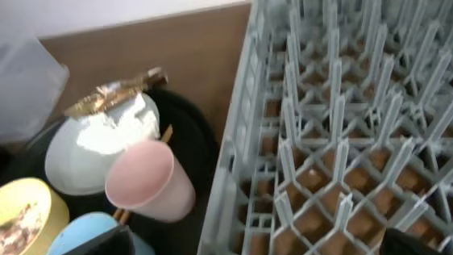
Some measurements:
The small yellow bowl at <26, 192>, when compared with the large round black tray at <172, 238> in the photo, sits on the left.
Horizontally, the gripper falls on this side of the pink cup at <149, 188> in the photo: right
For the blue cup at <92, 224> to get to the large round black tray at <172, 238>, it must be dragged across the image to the right.
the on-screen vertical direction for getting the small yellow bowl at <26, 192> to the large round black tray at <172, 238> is down
